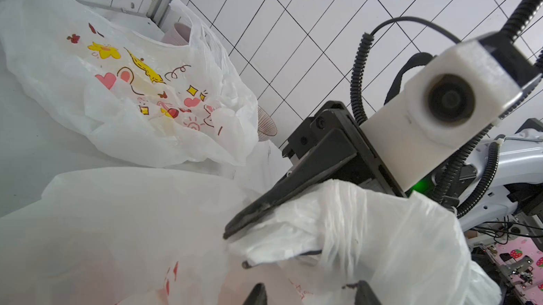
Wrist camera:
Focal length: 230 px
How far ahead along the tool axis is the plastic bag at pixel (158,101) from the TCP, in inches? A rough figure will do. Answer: 12 in
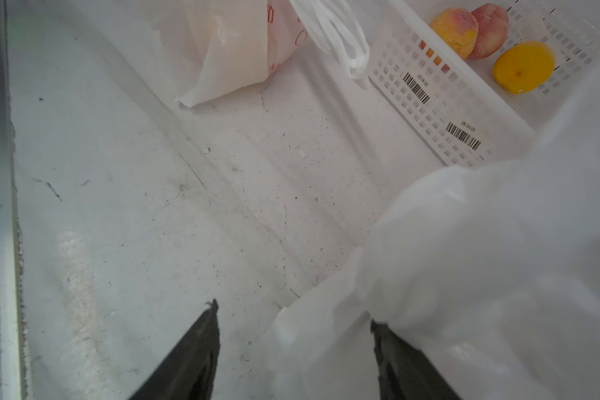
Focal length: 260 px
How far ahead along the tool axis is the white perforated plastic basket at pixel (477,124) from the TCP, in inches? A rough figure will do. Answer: 7 in
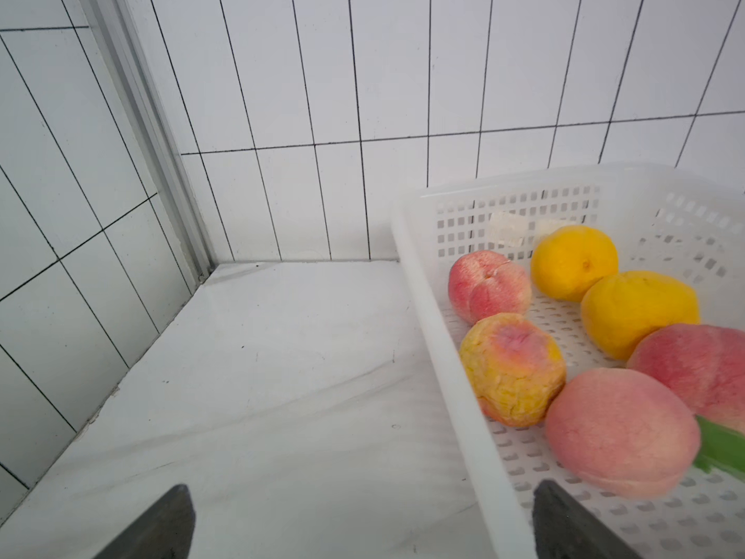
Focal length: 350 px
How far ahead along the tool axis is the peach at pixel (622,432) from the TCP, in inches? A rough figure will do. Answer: 3 in
